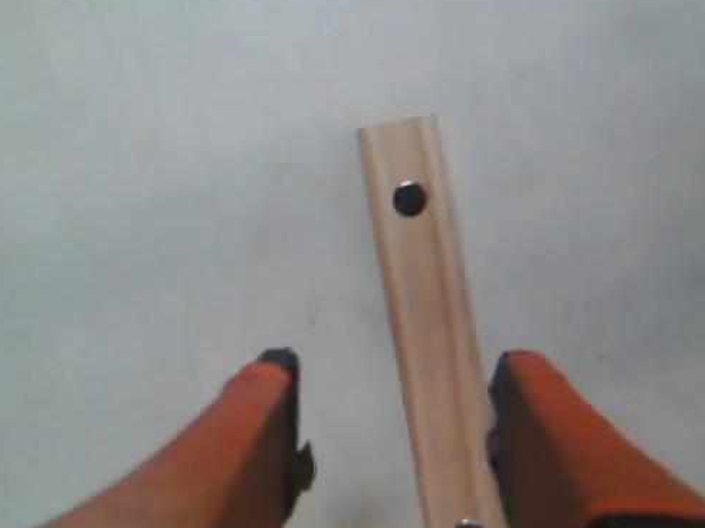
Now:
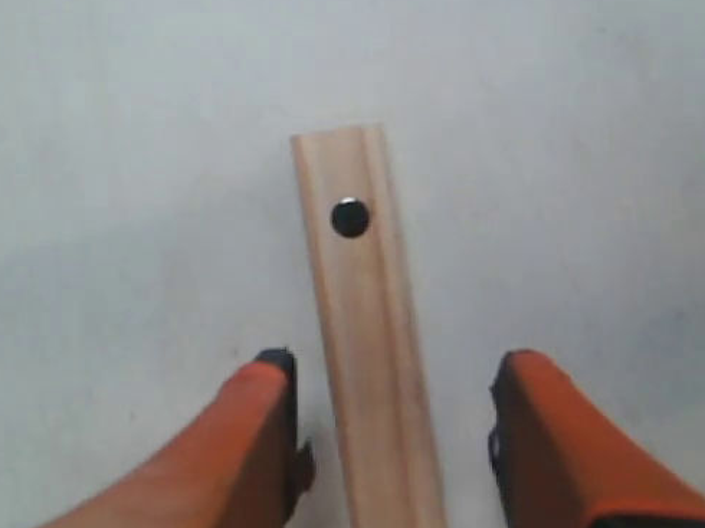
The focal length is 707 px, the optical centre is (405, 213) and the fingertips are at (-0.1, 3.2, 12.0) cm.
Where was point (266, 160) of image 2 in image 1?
[334, 149]
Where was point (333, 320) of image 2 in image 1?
[396, 290]
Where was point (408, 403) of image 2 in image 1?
[463, 365]
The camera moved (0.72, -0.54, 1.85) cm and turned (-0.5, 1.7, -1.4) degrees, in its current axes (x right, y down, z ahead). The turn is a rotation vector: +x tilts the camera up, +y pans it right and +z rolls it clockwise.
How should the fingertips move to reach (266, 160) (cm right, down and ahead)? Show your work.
Match in image 1: (334, 149)
Lens distortion: small
Without the rotation = (334, 149) rotated by (0.5, -1.7, 1.4) degrees = (314, 141)
Shift in x = 314 - 266 = 48 px
Pixels from centre = 314 - 405 = -91 px
Depth = (focal length * move right - pixels from centre * move ahead) / shift = (707 * 0.72 - (-91) * 1.85) / 48 = (509.04 - (-168.35)) / 48 = 677.39 / 48 = 14.1 cm
Right of the camera = (x - centre x) * depth / focal length = (266 - 405) * 14.1 / 707 = -2.8 cm
Down from the camera = (y - centre y) * depth / focal length = (160 - 213) * 14.1 / 707 = -1.1 cm
From the fingertips = (right, down, depth) - fingertips = (-2.8, -1.1, 14.1) - (-0.1, 3.2, 12.0) = (-2.7, -4.3, 2.1) cm
Would closing now pinch that exact spot? no
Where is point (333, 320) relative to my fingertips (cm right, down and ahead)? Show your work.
Match in image 1: (396, 290)
Lens distortion: small
Without the rotation = (396, 290) rotated by (0.5, -1.7, 1.4) degrees = (373, 283)
Shift in x = 373 - 333 = 40 px
Pixels from centre = 373 - 405 = -32 px
Depth = (focal length * move right - pixels from centre * move ahead) / shift = (707 * 0.72 - (-32) * 1.85) / 40 = (509.04 - (-59.2)) / 40 = 568.24 / 40 = 14.2 cm
Right of the camera = (x - centre x) * depth / focal length = (333 - 405) * 14.2 / 707 = -1.4 cm
Down from the camera = (y - centre y) * depth / focal length = (320 - 213) * 14.2 / 707 = 2.1 cm
From the fingertips = (right, down, depth) - fingertips = (-1.4, 2.1, 14.2) - (-0.1, 3.2, 12.0) = (-1.3, -1.1, 2.2) cm
Would closing now pinch that exact spot? no
